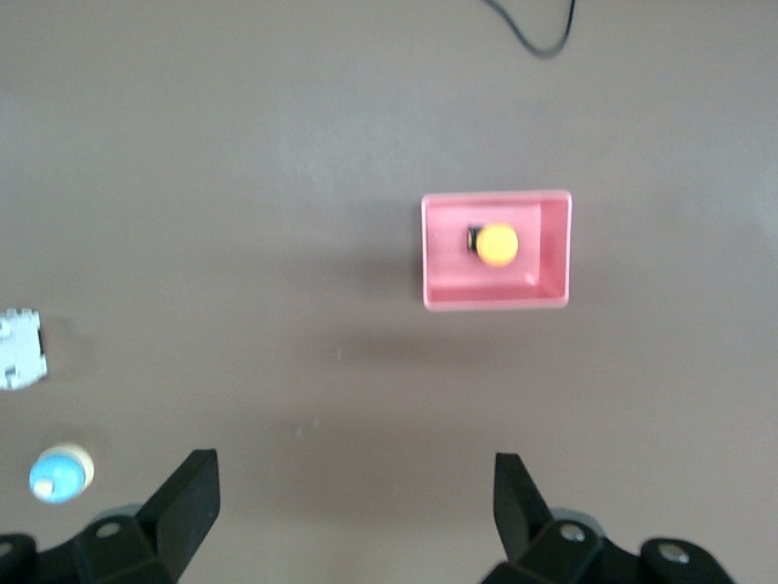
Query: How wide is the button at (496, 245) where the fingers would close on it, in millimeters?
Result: About 41 millimeters.
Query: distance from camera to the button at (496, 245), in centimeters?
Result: About 45 centimeters.
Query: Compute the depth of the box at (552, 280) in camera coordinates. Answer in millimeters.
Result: About 501 millimeters.
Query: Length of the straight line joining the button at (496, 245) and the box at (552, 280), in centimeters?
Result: About 10 centimeters.
